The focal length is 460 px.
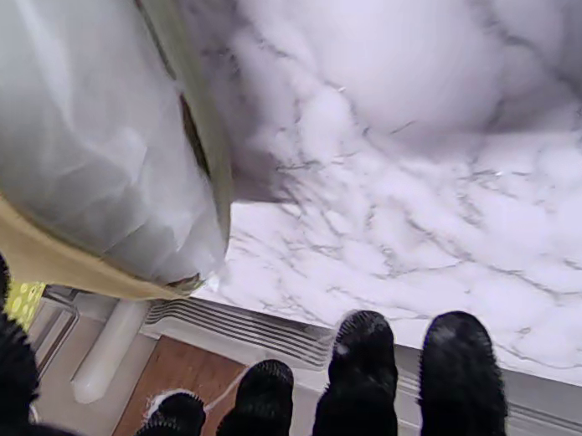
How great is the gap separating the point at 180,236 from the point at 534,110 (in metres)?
0.144

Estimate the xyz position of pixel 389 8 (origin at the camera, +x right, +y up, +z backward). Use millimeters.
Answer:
(30, 67, -160)

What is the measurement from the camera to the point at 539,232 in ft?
0.813

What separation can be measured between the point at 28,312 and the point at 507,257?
17.08 inches

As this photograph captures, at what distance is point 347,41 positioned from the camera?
17.5 cm

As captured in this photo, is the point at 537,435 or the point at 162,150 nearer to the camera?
the point at 162,150

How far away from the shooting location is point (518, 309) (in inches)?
12.89

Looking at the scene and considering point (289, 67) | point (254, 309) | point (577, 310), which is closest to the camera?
point (289, 67)

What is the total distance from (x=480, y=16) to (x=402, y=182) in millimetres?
95

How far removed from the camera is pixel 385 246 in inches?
11.94

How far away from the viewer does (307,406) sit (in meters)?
0.510

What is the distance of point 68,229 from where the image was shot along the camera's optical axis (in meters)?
0.150

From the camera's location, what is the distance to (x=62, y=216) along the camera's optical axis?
14.5cm

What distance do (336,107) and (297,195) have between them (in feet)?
0.266

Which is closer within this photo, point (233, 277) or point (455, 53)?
point (455, 53)

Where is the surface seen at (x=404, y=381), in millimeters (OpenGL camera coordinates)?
(120, -177, -510)

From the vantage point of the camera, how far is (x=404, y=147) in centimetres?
21.7

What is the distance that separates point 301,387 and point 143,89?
0.438 metres

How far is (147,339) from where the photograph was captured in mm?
579

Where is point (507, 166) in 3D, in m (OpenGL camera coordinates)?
(0.089, 0.021, -0.213)

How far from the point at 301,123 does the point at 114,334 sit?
0.485 metres

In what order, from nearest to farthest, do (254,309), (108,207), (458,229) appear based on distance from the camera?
(108,207), (458,229), (254,309)

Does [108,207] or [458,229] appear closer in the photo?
[108,207]
